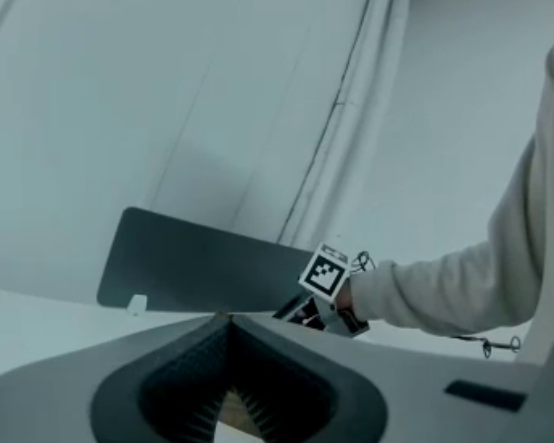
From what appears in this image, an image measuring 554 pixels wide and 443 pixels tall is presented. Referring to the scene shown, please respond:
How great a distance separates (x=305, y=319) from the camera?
434 mm

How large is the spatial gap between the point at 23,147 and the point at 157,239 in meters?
0.34

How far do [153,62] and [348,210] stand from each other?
2.864ft

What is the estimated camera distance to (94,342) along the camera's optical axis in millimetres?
356

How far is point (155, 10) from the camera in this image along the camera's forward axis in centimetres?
38.4

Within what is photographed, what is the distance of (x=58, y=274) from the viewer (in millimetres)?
434

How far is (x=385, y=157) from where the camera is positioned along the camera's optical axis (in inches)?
47.37

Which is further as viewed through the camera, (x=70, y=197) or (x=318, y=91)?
(x=318, y=91)

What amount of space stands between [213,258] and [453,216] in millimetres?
1041

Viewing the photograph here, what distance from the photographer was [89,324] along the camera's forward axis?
1.254 ft

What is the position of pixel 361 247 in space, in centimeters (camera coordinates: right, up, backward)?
(41.7, -12.8, -120.5)

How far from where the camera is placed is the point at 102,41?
1.112ft

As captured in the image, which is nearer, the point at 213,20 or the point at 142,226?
the point at 142,226

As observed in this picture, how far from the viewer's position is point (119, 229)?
1.338 feet

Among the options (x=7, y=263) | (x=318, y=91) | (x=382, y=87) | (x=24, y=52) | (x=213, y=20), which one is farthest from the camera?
(x=382, y=87)

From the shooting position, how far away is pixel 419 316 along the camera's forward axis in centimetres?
36.0

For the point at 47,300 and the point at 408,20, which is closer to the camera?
the point at 47,300

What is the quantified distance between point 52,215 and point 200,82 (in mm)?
474

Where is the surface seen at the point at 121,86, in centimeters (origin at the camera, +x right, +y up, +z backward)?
(-32.3, 29.1, -40.4)

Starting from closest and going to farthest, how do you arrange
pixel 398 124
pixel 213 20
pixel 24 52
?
pixel 24 52 → pixel 213 20 → pixel 398 124

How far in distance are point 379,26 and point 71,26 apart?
1152 millimetres

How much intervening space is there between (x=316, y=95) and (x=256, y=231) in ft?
1.74

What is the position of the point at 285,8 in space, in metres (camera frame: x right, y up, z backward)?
(0.057, 0.662, -0.614)
